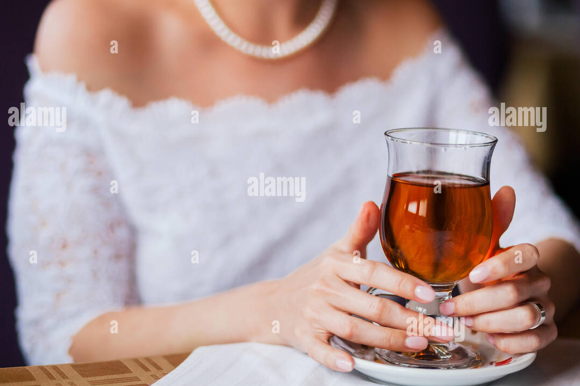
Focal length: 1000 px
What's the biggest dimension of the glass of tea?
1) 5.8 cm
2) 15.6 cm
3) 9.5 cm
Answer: 2) 15.6 cm
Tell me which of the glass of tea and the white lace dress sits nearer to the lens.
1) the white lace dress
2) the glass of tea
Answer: 2) the glass of tea
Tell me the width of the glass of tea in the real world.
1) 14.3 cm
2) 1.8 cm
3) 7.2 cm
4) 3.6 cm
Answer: 3) 7.2 cm
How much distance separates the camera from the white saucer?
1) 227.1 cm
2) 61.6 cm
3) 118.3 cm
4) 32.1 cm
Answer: 2) 61.6 cm
